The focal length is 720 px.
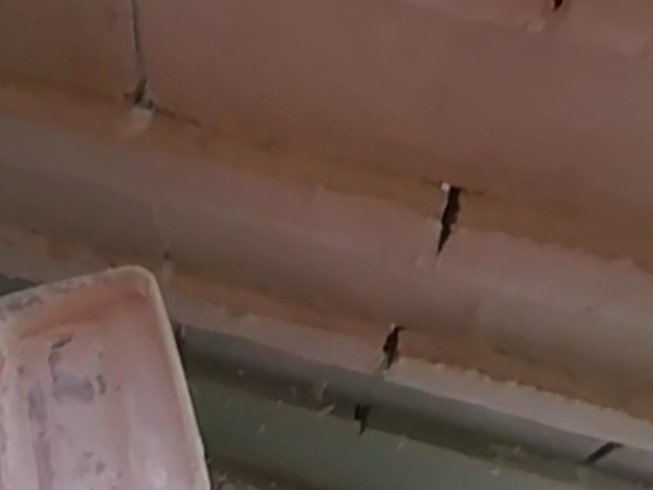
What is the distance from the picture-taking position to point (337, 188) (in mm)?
643

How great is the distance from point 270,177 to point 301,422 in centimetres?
101.7

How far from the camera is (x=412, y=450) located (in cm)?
156.4

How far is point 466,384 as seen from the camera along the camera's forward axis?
858 mm

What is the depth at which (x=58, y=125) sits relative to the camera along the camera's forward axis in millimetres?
678

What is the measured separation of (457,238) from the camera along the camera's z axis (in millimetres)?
633

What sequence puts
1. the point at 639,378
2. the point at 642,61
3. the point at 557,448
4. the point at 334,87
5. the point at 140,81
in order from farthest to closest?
the point at 557,448 → the point at 639,378 → the point at 140,81 → the point at 334,87 → the point at 642,61

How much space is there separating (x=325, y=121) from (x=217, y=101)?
92mm

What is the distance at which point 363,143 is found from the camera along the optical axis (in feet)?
1.98

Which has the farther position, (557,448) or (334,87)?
(557,448)

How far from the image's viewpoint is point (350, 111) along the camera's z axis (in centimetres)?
58.1

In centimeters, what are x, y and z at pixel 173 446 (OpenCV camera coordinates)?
(-9.4, 12.3, 43.1)

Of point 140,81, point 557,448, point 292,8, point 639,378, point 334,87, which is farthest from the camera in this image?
point 557,448

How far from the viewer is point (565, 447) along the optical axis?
3.505 ft

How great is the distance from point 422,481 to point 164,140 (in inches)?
45.39

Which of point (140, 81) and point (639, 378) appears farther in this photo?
point (639, 378)

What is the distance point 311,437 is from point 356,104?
1135 millimetres

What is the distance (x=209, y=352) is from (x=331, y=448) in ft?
1.86

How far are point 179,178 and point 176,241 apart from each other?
170 mm

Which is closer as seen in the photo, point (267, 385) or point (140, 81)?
point (140, 81)

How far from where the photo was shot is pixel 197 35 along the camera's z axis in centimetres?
54.9

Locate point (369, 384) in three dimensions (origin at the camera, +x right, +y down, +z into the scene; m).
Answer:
(0.059, 0.206, 1.077)

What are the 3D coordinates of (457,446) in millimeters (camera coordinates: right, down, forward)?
(190, 299, 1095)
